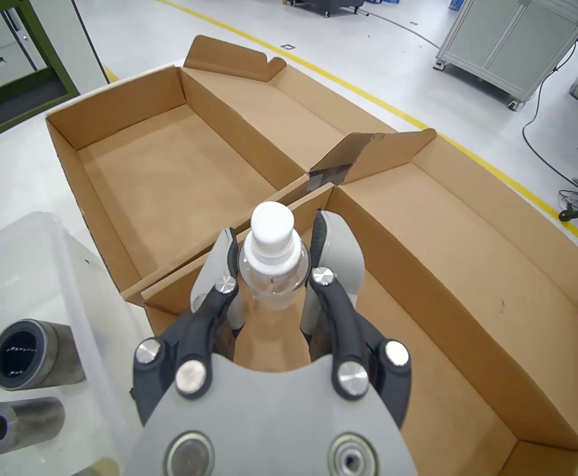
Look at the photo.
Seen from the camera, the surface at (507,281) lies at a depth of 21.5 cm.
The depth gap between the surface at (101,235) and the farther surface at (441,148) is 10.9 cm.
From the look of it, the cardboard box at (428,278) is 19.4 cm from the camera.
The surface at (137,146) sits 33.5 cm from the camera.
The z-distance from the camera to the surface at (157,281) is 17.6 cm.
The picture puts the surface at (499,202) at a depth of 28.7 cm.
